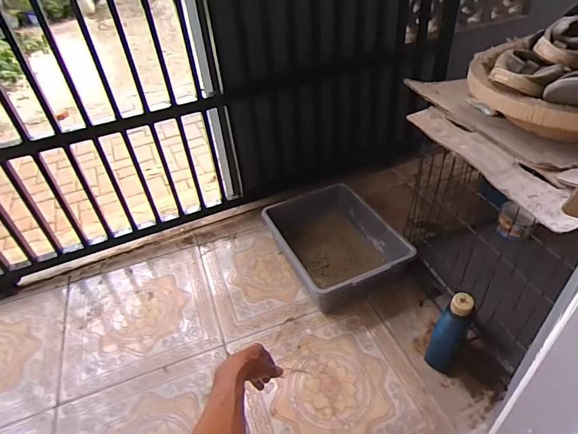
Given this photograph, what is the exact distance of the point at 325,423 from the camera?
81.7cm

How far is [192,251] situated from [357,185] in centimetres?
67.4

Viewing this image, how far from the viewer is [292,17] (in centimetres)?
108.5

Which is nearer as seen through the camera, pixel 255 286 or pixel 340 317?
pixel 340 317

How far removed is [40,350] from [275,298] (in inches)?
25.26

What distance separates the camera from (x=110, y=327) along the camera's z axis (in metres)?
1.07

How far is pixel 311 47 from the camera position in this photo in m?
1.16

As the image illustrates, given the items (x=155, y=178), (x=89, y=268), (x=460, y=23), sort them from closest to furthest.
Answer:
(x=89, y=268)
(x=460, y=23)
(x=155, y=178)

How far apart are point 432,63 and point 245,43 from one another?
0.71m

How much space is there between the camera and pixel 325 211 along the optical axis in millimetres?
1260

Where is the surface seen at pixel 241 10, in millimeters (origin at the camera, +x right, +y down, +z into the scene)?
(-126, -546, 1012)

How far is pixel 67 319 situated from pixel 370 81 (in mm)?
1230

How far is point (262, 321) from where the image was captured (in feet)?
3.39

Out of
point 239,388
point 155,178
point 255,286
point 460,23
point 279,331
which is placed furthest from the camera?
point 155,178

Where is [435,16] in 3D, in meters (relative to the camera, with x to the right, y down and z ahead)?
(0.493, -0.676, 1.292)

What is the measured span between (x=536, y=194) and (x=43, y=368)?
1.20 meters

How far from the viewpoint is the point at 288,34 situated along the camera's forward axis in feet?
3.61

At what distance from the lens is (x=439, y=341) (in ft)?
2.69

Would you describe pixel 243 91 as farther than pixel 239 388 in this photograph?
Yes

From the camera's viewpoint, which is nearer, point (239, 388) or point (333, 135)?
point (239, 388)

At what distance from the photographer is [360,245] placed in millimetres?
1208

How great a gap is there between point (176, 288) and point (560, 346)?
0.97m

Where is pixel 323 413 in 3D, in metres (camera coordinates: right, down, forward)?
(0.076, 0.429, 0.836)
